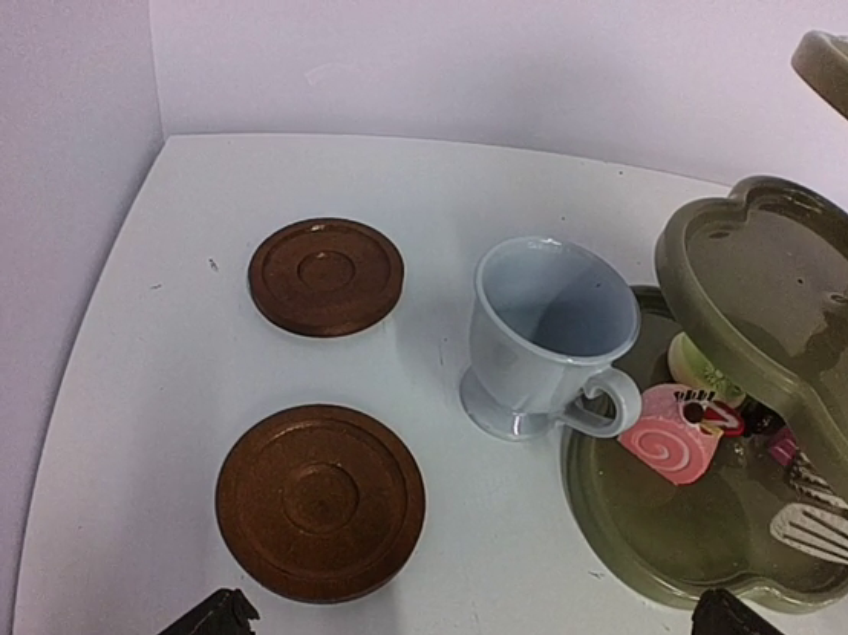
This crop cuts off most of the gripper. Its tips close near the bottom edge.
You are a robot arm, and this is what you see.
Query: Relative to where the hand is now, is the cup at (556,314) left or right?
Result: right
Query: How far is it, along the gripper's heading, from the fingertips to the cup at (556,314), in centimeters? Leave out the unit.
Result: 22.5
